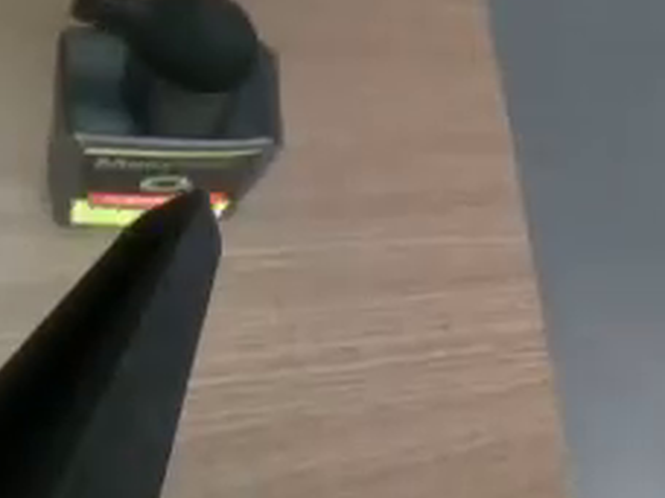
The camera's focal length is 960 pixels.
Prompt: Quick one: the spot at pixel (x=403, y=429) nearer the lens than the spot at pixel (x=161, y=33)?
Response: Nope.

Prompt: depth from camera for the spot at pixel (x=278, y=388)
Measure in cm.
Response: 39.1cm.

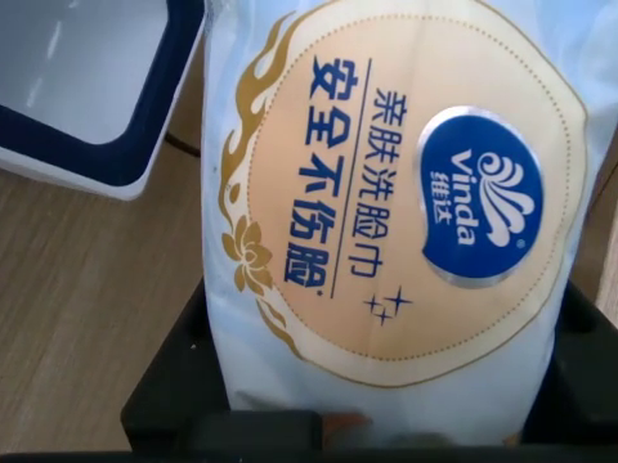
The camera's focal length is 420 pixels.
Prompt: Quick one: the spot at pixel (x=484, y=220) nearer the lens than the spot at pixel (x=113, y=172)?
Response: Yep.

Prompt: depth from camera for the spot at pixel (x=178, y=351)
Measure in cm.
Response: 8.1cm.

